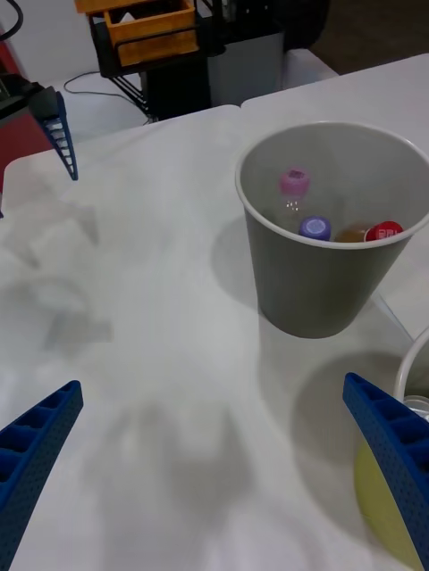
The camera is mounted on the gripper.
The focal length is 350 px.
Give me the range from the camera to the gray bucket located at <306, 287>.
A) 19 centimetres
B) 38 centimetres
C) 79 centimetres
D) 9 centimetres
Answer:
B
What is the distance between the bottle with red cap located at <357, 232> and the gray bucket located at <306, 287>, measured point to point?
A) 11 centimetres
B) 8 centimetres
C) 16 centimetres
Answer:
C
